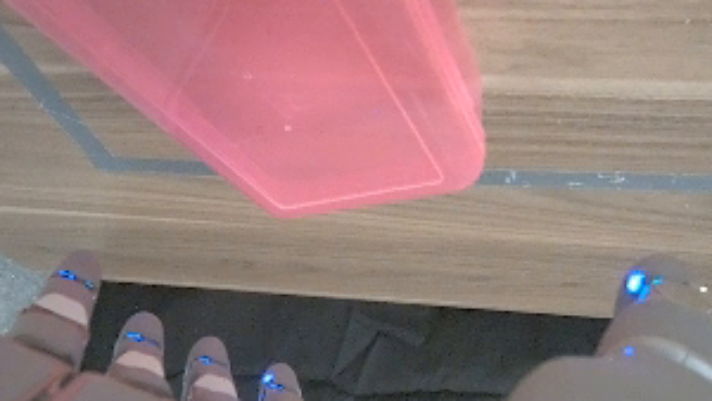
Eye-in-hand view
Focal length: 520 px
Query: Find the depth of the surface at (535, 202).
Result: around 14.2 in
Query: Find the depth of the surface at (397, 366).
Result: around 24.5 in
Query: Find the depth of the surface at (511, 143).
Result: around 12.2 in
Query: Find the depth of the surface at (164, 302).
Result: around 26.2 in
Query: Find the depth of the surface at (392, 169).
Result: around 9.3 in
Query: Find the depth of the surface at (592, 174).
Result: around 13.0 in
Query: how far the surface at (397, 366) from the surface at (535, 202)
Result: around 12.9 in
Query: How far into the scene is the surface at (238, 219), counting from the camera?
Result: around 16.8 in
